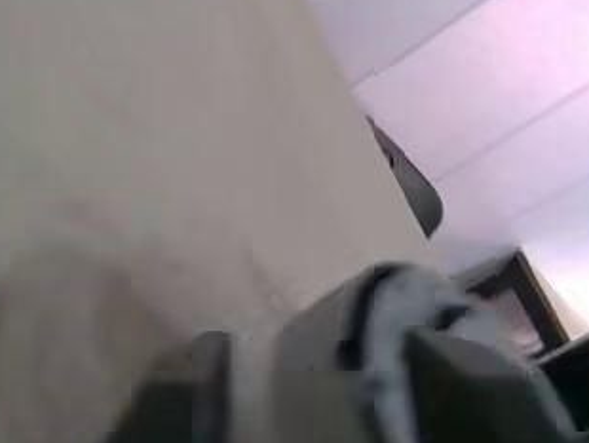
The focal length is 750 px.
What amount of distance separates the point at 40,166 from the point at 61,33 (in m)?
0.080

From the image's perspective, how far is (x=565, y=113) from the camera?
1.143 meters

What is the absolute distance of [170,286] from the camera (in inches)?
9.75

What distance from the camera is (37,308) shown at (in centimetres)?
18.4

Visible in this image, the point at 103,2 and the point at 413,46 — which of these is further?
the point at 413,46

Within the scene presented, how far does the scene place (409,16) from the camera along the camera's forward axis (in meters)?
0.937

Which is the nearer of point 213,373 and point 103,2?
point 213,373

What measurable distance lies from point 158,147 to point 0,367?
0.495 ft

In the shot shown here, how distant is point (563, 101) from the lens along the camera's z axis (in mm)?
1123

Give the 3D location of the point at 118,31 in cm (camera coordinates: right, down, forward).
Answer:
(-7.7, -8.3, 32.7)

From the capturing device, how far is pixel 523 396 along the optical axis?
0.080 m

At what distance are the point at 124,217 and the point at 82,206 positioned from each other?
0.067ft

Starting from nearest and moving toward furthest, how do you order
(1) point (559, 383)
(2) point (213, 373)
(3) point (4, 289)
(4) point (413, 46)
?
(2) point (213, 373), (3) point (4, 289), (1) point (559, 383), (4) point (413, 46)

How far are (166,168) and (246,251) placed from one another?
0.052m

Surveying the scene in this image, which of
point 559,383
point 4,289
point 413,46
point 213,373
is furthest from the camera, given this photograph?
point 413,46

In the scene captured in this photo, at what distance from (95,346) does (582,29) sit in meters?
0.971

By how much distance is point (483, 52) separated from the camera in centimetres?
101.1

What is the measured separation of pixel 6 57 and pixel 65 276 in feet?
0.264

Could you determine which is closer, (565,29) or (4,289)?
(4,289)

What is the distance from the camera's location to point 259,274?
0.319 meters

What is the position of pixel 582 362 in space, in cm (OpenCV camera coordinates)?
(11.1, 5.5, 28.9)

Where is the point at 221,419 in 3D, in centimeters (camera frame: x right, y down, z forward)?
(-0.8, 2.1, 7.7)

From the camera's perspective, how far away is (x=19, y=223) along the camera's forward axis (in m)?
0.196
